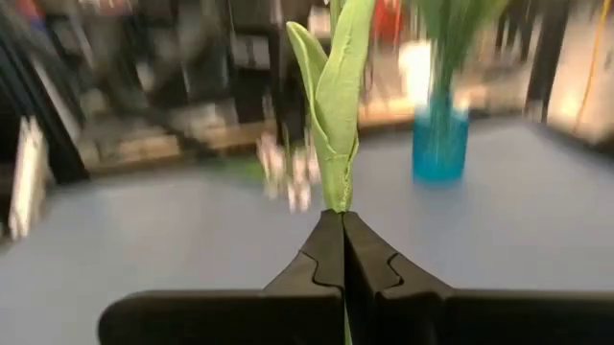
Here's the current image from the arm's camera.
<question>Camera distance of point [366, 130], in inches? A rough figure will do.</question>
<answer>20 in</answer>
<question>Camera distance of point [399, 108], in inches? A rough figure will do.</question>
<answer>22 in</answer>
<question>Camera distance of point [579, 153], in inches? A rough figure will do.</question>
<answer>15 in</answer>
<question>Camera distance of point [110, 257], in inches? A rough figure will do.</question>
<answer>12 in</answer>
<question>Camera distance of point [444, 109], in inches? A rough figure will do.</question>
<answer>14 in</answer>
